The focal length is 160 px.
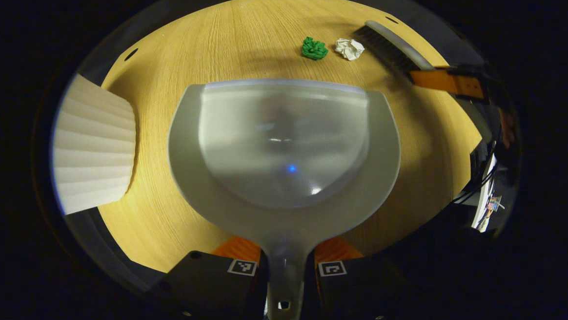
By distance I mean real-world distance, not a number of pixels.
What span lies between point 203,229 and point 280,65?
0.226m

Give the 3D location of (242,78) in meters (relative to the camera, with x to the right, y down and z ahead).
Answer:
(-0.047, -0.103, 0.148)

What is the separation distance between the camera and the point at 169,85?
0.461 feet

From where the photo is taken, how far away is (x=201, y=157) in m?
0.135

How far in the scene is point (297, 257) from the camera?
8.1cm

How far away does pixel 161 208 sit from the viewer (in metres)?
0.135

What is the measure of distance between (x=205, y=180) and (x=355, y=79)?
0.687ft

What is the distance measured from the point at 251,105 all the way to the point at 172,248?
0.736ft

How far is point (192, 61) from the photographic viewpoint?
14.3 centimetres

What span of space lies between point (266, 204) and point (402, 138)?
186 millimetres

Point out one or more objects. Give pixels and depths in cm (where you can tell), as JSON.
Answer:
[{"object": "grey dustpan", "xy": [286, 146], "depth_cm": 14.1}, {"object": "white paper wad", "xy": [350, 48], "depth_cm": 13.5}, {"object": "white ribbed garbage bin", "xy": [93, 146]}, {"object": "green paper wad", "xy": [314, 48], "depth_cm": 13.3}, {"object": "wooden desktop", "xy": [218, 44]}]

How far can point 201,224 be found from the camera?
0.138m

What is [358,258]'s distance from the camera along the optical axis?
0.066 metres

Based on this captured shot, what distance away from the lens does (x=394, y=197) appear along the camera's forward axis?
0.497ft

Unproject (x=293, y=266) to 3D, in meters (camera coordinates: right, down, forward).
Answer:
(0.005, 0.076, 0.077)
